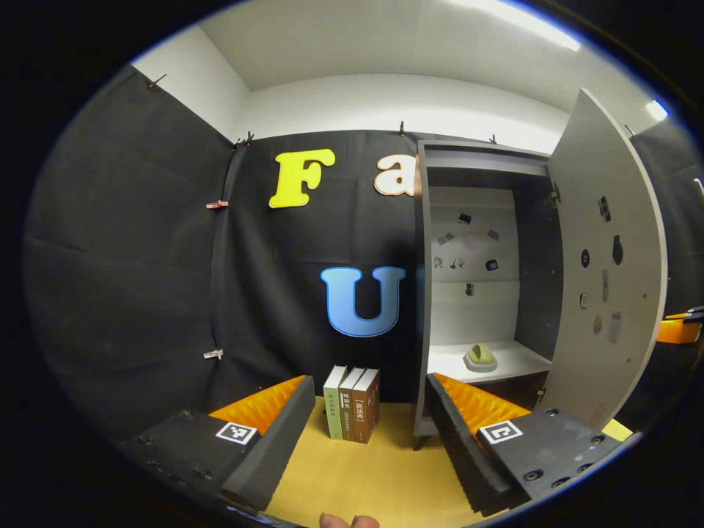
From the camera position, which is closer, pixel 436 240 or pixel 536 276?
pixel 536 276

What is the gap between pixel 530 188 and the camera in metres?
0.556

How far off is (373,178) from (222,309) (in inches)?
36.21

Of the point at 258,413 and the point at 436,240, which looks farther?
the point at 436,240

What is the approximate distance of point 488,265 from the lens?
72.5 cm

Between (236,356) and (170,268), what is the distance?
50.3 centimetres

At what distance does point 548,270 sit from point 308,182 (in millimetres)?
998

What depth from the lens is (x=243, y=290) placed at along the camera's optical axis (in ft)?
3.006

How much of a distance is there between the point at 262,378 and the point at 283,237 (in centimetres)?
71.5

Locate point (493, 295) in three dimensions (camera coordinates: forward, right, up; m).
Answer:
(0.705, 0.494, -0.126)

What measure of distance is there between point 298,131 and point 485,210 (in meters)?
1.020

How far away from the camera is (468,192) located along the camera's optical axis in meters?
0.759

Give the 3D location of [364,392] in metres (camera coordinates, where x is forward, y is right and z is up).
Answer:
(0.541, 0.028, -0.391)

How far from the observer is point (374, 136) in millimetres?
990

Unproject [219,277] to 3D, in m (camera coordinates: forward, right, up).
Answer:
(0.888, -0.568, -0.063)

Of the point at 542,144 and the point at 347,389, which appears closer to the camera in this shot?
the point at 347,389

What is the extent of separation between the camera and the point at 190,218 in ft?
2.480

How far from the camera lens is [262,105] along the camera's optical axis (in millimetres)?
1121

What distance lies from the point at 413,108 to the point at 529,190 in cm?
85.1

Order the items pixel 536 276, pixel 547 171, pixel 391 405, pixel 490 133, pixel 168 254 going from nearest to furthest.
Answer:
pixel 547 171 → pixel 536 276 → pixel 168 254 → pixel 391 405 → pixel 490 133

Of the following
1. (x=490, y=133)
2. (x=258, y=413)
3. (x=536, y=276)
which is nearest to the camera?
(x=258, y=413)

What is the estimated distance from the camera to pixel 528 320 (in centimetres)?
58.6

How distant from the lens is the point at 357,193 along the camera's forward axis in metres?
0.967
